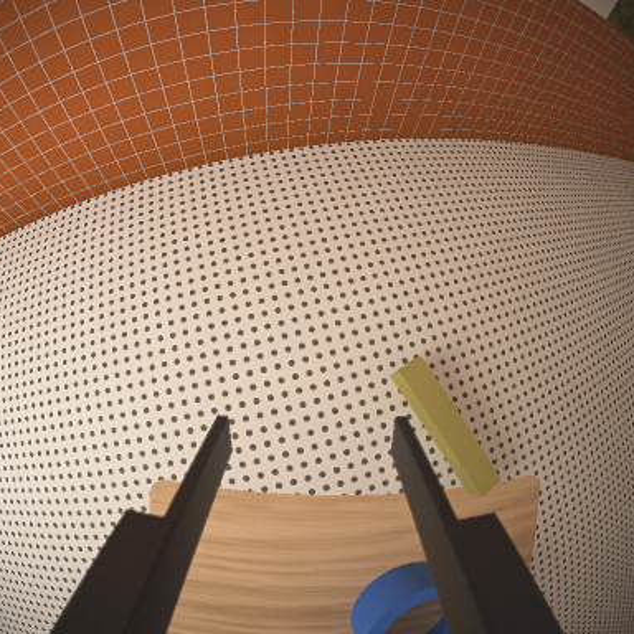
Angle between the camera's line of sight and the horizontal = 70°
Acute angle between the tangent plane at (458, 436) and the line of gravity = 90°
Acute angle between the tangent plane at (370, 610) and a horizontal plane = 90°
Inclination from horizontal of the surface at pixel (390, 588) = 90°
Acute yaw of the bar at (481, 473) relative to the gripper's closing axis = 56°
